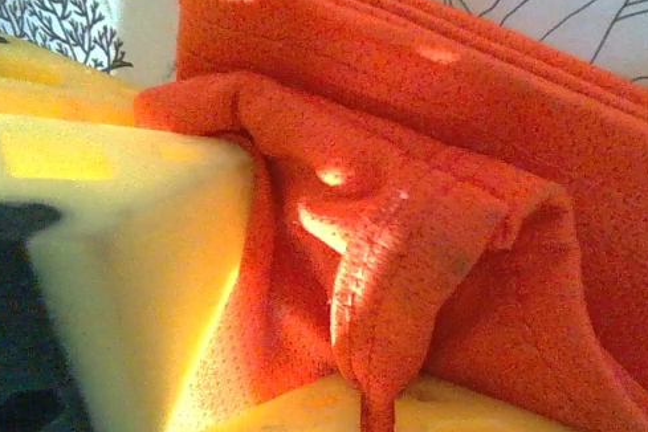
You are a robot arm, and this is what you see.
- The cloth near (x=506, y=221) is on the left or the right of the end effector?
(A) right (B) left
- A
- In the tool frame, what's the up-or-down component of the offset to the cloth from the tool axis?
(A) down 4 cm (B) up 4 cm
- B
